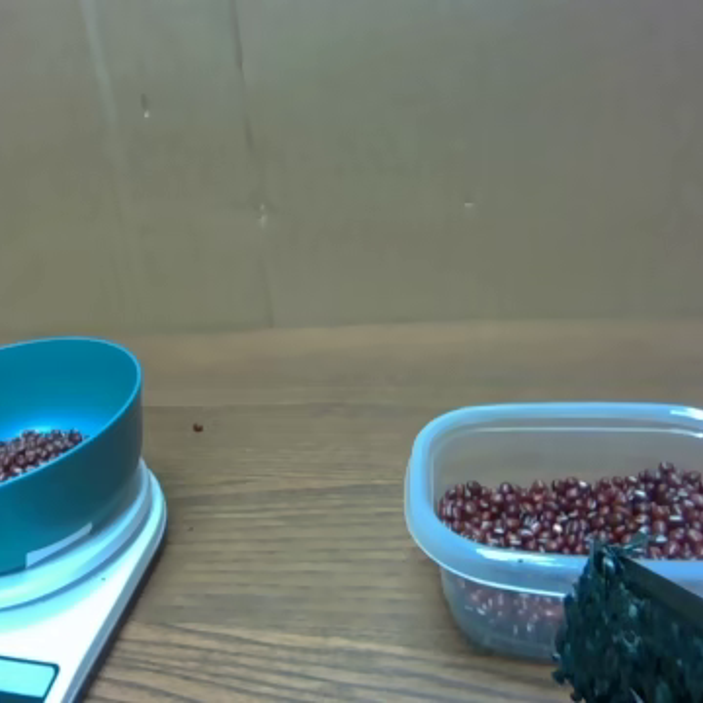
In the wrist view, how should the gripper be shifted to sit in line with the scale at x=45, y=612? 11.2 cm to the left, 17.6 cm down
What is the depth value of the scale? 31.0 cm
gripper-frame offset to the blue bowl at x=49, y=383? 14.9 cm to the left, 12.4 cm down, 29.9 cm forward
